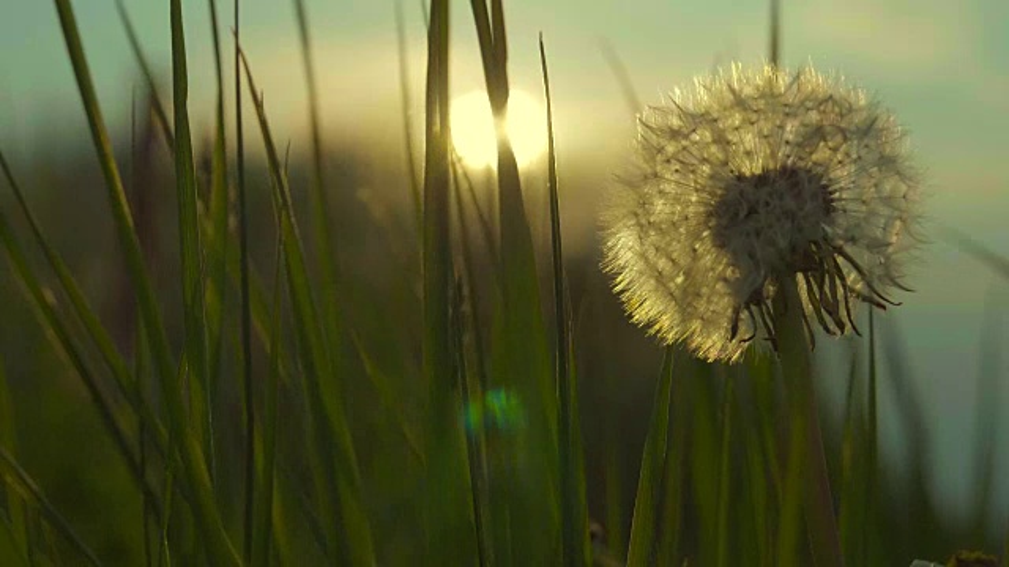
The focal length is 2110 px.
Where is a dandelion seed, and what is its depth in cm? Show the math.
Position in the image: (760, 208)
Opposite edges: (609, 271), (905, 145)
Size in pixels = √((905 − 609)² + (271 − 145)²) = 322 px
Actual size ≈ 4.5 cm
Depth = focal length × actual size / size in pixels = 2110 × 4.5 / 322 = 29.5 cm
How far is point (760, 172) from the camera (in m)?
0.292
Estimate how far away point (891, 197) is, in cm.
30.0
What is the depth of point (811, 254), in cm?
28.8
